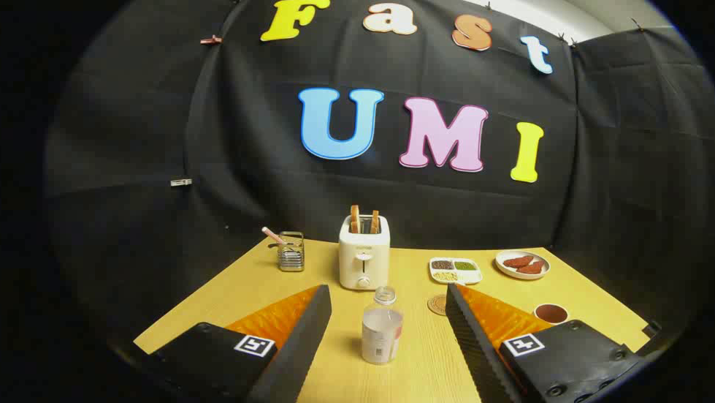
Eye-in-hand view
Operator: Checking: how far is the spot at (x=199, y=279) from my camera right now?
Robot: 863 mm
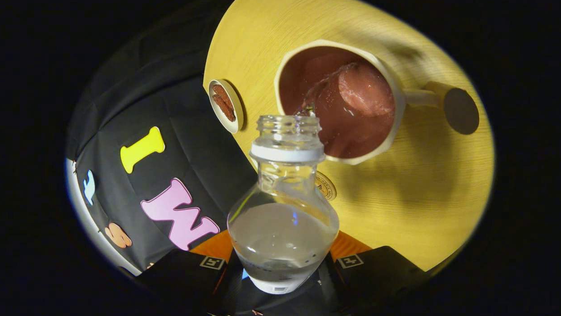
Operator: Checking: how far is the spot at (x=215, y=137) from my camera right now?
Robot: 696 mm
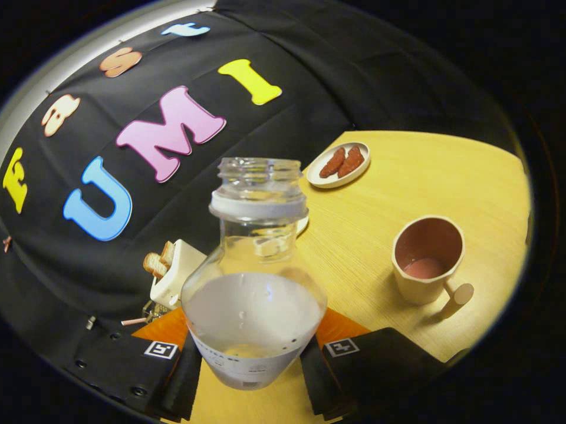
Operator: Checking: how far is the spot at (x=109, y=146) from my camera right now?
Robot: 453 mm
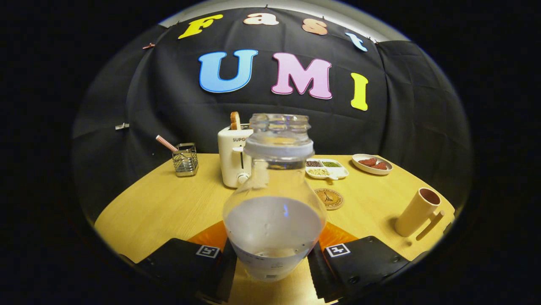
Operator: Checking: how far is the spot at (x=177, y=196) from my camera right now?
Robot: 267 mm
